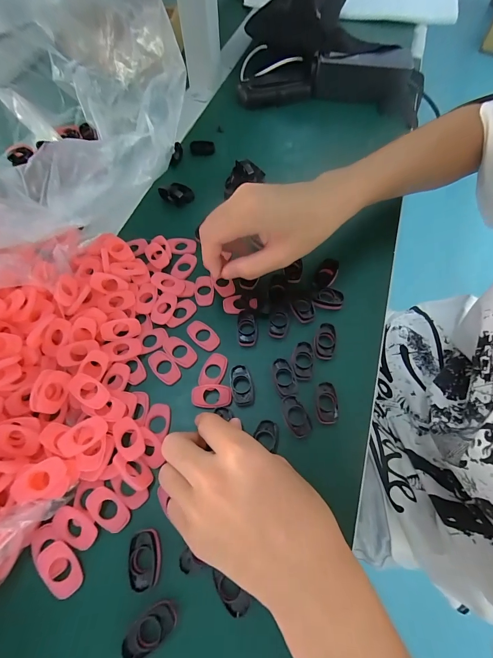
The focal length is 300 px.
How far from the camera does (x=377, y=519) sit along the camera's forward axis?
0.333 meters

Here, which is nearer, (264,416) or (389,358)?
(264,416)

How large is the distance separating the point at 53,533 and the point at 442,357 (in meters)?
0.434

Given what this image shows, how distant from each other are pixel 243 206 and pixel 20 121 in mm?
405

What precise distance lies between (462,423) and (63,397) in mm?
357

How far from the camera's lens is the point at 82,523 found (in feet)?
0.689

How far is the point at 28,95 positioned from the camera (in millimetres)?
404

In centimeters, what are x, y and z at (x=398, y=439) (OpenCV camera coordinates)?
(18.5, 13.5, 37.1)

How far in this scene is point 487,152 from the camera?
0.291 meters

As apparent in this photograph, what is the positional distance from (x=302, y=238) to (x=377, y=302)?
0.103 m

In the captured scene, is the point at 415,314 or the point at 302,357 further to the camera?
the point at 415,314

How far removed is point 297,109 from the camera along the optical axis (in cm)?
45.4

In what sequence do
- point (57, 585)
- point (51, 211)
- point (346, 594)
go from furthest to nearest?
point (51, 211), point (57, 585), point (346, 594)

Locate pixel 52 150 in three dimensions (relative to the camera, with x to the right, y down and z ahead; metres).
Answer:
(-0.173, -0.160, 0.272)

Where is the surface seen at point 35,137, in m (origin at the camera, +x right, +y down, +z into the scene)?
(-0.286, -0.260, 0.413)

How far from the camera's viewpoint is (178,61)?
1.197ft

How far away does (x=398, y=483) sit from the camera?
32.1 centimetres

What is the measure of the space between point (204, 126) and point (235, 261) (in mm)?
313

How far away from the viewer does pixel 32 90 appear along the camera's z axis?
40.0cm

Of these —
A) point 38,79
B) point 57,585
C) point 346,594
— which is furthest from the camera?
point 38,79

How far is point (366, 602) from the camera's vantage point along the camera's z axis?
149 millimetres

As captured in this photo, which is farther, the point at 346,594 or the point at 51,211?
the point at 51,211

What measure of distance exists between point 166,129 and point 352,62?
28.3cm
